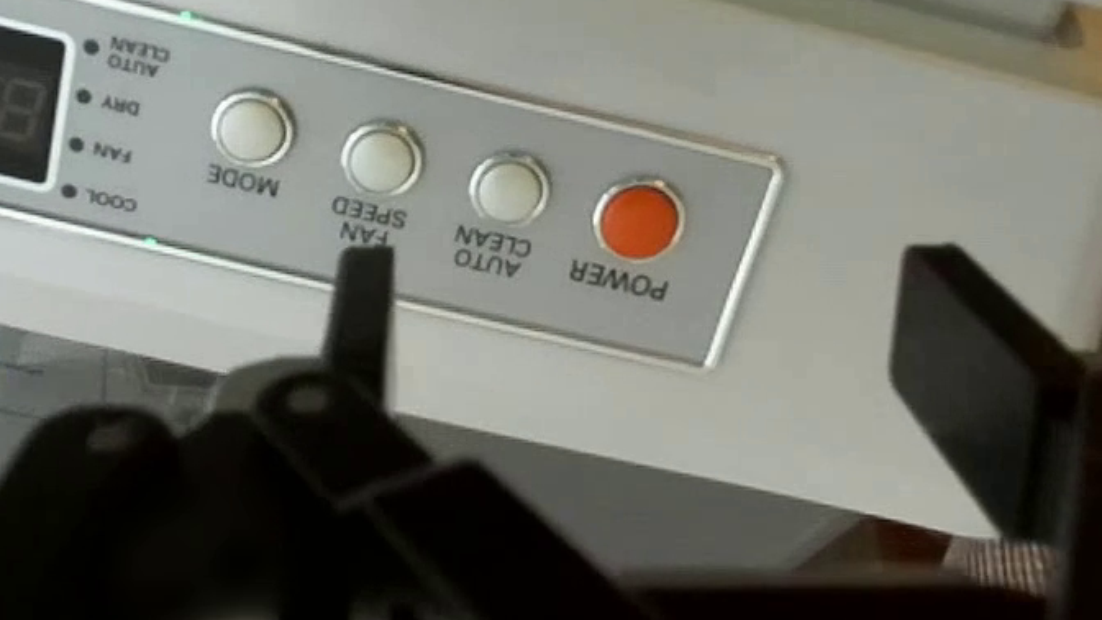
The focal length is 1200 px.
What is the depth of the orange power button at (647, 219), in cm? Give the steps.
True span ≈ 1.6 cm
Opposite edges: (599, 231), (680, 211)
Apparent span = √((680 − 599)² + (231 − 211)²) = 83 px
Depth = focal length × true span ÷ apparent span = 1200 × 1.6 ÷ 83 = 23.1 cm
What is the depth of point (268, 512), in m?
0.11
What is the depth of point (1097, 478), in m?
0.10
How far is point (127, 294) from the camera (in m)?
0.24
